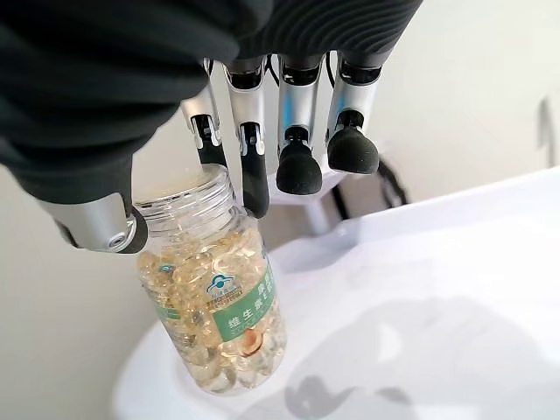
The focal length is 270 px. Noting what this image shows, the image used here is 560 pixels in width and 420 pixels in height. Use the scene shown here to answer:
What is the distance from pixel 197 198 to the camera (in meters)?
0.10

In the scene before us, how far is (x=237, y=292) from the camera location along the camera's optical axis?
0.371 feet

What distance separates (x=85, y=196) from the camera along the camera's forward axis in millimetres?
61

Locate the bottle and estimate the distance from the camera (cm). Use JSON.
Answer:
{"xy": [213, 297], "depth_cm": 11.0}

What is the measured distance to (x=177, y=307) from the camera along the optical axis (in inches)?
4.28

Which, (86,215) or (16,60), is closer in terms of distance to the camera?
(16,60)

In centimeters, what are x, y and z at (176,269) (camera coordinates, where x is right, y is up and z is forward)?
(-3.9, -2.2, 10.5)

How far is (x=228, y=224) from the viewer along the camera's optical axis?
4.34 inches

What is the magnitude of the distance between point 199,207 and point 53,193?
48mm

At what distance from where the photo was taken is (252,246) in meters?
0.12

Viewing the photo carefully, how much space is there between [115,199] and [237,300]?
6.6 cm

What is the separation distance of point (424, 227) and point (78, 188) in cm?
37.4

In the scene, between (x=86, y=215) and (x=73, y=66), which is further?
(x=86, y=215)

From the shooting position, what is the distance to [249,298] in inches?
4.61

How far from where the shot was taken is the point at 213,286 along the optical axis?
0.11 m

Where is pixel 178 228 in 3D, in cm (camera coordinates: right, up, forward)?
(-3.7, -0.6, 10.2)

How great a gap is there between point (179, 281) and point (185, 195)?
34 mm
